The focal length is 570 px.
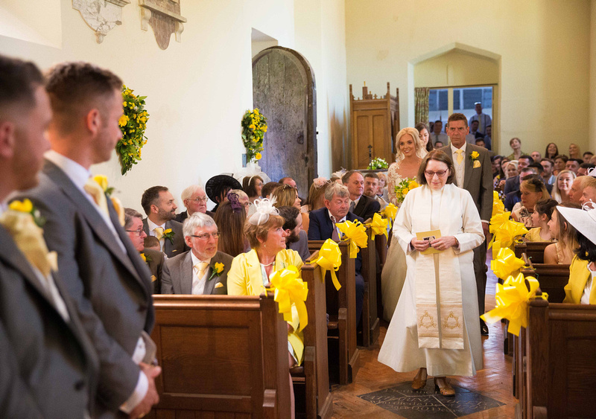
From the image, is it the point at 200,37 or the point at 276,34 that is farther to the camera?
the point at 276,34

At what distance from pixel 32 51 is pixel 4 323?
3591mm

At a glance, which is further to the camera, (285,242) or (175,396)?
(285,242)

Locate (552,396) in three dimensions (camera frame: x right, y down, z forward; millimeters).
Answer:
(1126, 827, 2512)

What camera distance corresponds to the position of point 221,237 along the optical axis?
13.3ft

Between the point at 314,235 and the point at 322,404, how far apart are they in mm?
1658

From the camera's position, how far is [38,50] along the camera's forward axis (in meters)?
4.20

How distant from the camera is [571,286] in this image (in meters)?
3.13

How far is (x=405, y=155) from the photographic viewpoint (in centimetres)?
586

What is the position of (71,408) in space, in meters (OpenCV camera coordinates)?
(-0.49, 0.43, 1.23)

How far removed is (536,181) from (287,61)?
477cm

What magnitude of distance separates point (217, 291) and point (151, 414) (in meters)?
0.80

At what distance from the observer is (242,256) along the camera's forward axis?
3.37m

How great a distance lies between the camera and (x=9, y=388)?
3.59 feet

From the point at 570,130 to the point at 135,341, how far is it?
14.0 metres

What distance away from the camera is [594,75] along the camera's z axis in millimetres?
12828

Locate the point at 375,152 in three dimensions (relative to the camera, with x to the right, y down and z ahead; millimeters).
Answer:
(1790, -1315, 13180)

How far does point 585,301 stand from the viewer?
296cm

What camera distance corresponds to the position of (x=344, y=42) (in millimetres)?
14281

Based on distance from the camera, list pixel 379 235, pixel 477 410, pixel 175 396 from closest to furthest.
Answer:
pixel 175 396, pixel 477 410, pixel 379 235

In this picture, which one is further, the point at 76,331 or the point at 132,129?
the point at 132,129

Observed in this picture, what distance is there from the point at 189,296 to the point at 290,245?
1.39 m

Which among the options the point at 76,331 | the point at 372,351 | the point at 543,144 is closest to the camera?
the point at 76,331
